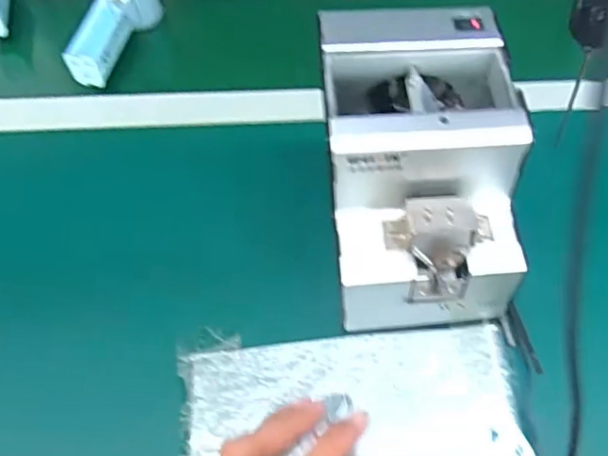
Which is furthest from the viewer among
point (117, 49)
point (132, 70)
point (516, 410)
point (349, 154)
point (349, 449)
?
point (132, 70)

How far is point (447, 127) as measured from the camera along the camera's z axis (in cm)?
33.3

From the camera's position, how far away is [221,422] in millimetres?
385

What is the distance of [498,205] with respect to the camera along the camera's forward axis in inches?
14.58

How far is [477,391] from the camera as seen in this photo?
378 millimetres

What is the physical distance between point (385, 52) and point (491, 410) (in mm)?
257

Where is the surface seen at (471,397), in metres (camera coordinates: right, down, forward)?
(0.120, 0.121, 0.378)

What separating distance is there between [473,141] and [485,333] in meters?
0.155

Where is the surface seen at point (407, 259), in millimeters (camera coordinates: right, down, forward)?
(69, 21, 358)

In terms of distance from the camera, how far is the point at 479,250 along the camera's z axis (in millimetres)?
352

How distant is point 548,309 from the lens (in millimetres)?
663

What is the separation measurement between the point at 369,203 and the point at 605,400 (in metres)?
0.464

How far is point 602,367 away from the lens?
2.047 feet

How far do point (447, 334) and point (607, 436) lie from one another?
0.374 meters

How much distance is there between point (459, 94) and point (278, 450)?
11.07 inches

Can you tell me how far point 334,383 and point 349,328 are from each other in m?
0.041

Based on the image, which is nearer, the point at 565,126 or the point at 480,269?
the point at 480,269

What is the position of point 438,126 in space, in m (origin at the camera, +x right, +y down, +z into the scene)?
(0.083, -0.061, 0.334)

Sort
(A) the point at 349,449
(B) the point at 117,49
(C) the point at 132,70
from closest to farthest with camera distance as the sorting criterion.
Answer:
(A) the point at 349,449 < (B) the point at 117,49 < (C) the point at 132,70

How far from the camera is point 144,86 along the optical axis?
0.667 m

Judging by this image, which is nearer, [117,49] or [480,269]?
[480,269]

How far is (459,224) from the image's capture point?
342 millimetres
